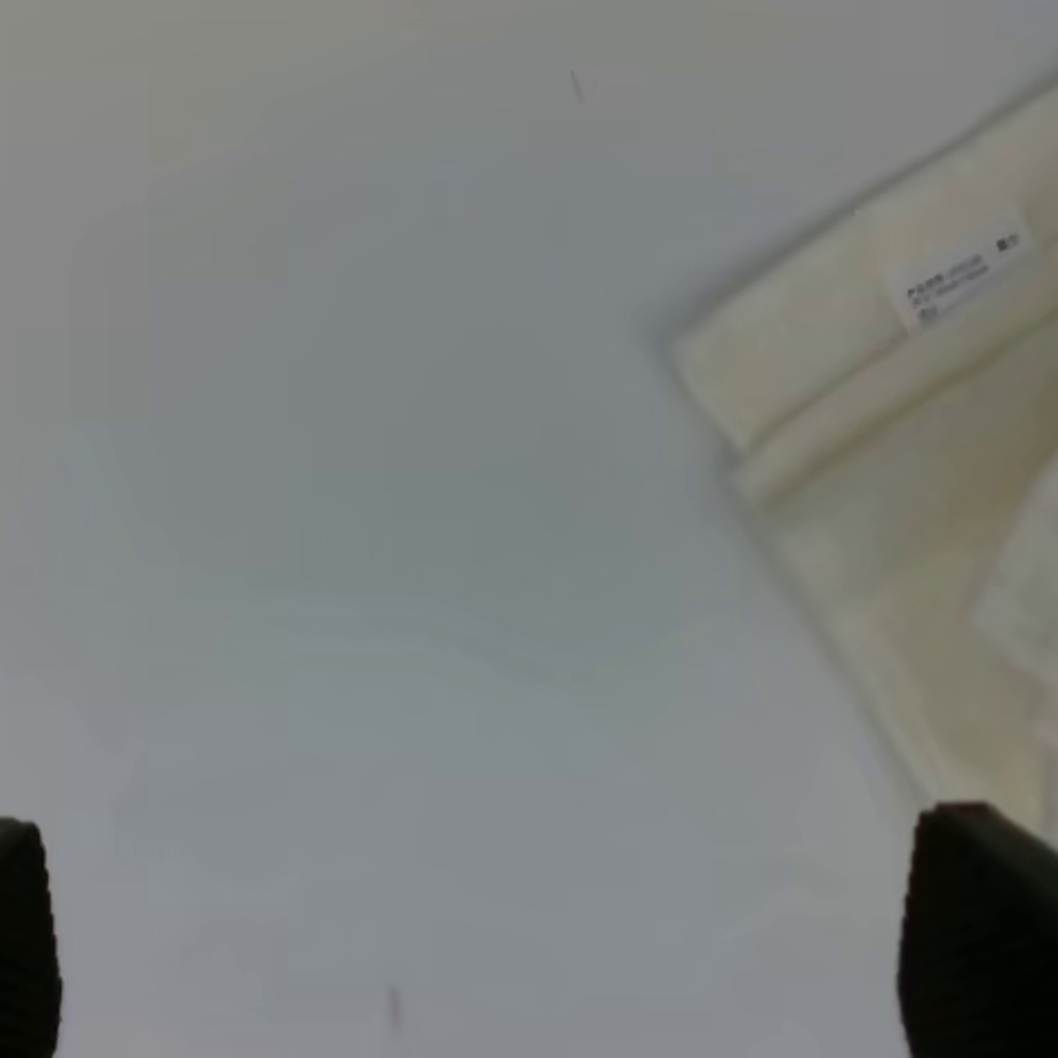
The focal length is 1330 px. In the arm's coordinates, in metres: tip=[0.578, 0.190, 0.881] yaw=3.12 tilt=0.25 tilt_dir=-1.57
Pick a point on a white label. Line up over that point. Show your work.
White label: pixel (922, 303)
Going straight down, the gripper lands at: (462, 579)
Error right in the image ~ 0.088 m
Error up in the image ~ 0.054 m
Image right, in the arm's axes = (cos(yaw), sin(yaw)) = (cos(3.12), sin(3.12)) = (-1.000, 0.022)
Image up, in the arm's axes = (-sin(yaw), cos(yaw)) = (-0.022, -1.000)
Move = error right * image right + error up * image up = 0.088 * (-1.000, 0.022) + 0.054 * (-0.022, -1.000) = (-0.089, -0.052) m
Target = tip + move = (0.578, 0.190) + (-0.089, -0.052) = (0.489, 0.138) m
Distance to move = sqrt((-0.089)**2 + (-0.052)**2) = 0.103 m
Already lined up (within 0.02 m)? 0.103 >= 0.02, so no
